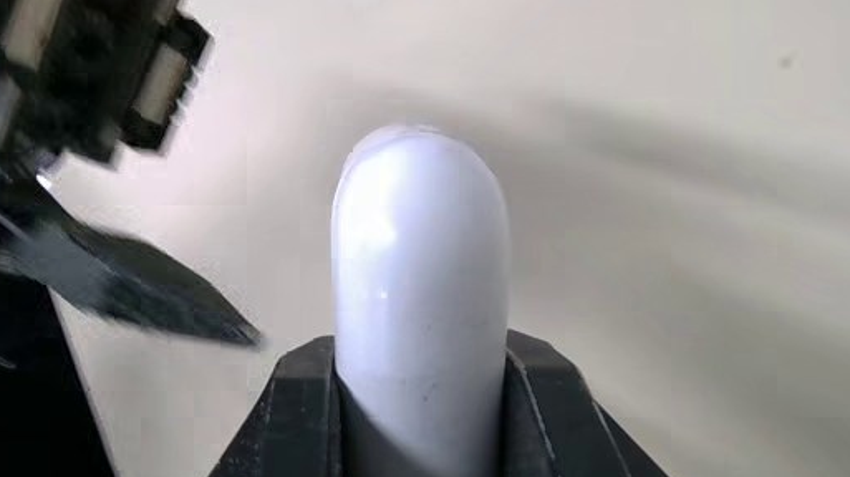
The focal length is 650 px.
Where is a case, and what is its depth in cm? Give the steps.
Location: (420, 285)
Endpoints: (335, 334), (506, 334)
Apparent size = 506 - 335 = 171 px
Physical size ≈ 2.0 cm
Distance from the camera = focal length · physical size / apparent size = 650 · 2.0 / 171 = 7.6 cm
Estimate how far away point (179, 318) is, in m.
0.12
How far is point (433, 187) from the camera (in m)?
0.07
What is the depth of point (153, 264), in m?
0.14
